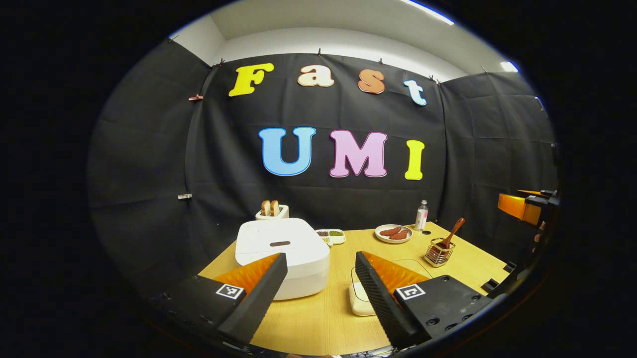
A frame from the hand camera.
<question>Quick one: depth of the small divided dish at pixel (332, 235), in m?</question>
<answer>Approximately 0.743 meters.</answer>
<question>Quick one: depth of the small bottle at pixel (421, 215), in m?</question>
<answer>Approximately 0.739 meters.</answer>
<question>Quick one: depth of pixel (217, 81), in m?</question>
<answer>Approximately 0.759 meters.</answer>
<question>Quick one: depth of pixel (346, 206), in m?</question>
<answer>Approximately 0.881 meters.</answer>
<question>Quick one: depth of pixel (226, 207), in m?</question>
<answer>Approximately 0.854 meters.</answer>
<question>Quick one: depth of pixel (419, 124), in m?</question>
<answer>Approximately 0.863 meters.</answer>
